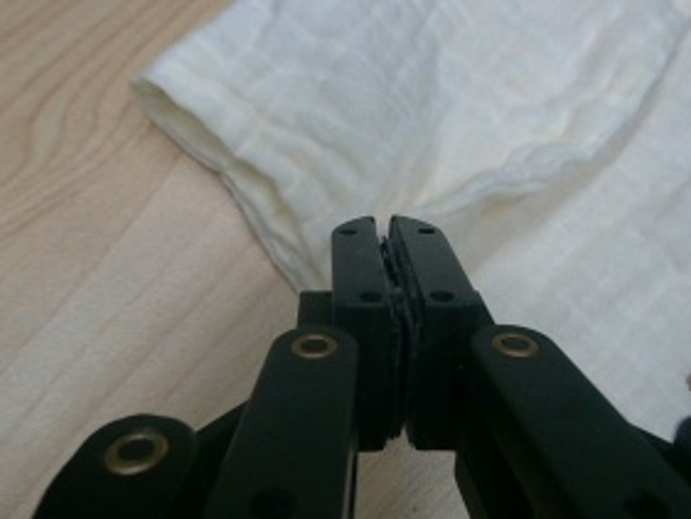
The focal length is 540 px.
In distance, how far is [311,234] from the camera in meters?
0.129

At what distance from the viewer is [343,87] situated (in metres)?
0.144

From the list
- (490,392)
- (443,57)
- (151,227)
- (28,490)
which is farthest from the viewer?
(443,57)

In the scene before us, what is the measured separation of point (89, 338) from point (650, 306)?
0.130 m

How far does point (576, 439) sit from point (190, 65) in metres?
0.130

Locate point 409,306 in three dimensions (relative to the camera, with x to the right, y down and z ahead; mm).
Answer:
(11, 8, 88)

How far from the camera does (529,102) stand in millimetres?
145

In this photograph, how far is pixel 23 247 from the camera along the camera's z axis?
0.405ft

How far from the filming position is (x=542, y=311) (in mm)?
125

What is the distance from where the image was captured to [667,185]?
0.454 feet

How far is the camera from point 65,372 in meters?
0.114

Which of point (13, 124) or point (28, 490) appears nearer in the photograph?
point (28, 490)

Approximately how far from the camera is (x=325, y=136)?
138 millimetres

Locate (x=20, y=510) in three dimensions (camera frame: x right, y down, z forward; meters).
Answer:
(-0.065, 0.050, 0.105)

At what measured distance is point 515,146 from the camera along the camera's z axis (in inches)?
5.52

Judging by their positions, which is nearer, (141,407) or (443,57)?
(141,407)

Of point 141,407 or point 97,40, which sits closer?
point 141,407

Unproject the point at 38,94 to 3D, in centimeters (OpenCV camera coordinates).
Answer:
(-8.0, -4.3, 13.8)

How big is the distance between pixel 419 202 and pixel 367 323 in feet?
0.194

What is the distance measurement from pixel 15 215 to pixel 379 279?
93 millimetres

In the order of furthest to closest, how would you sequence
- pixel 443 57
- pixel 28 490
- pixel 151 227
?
pixel 443 57 > pixel 151 227 > pixel 28 490

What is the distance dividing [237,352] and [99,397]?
3.0 cm

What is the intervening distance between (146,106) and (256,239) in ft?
0.156
